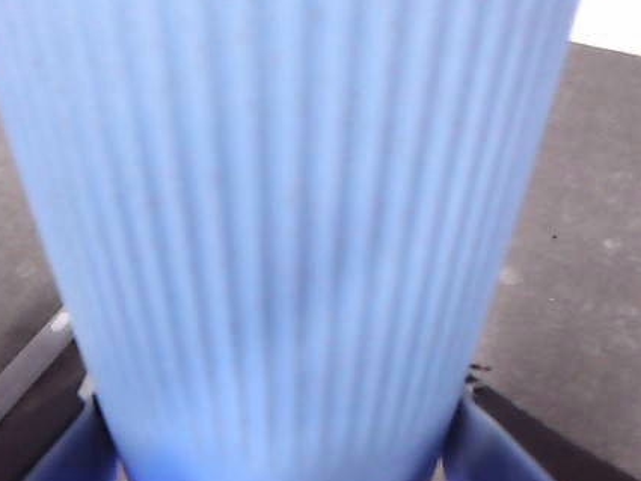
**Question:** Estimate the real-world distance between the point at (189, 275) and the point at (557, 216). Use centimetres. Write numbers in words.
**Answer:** Fifty-two centimetres

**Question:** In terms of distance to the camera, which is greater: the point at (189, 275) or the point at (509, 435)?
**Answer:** The point at (509, 435)

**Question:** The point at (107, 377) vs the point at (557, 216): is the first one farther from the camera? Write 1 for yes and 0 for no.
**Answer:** 0

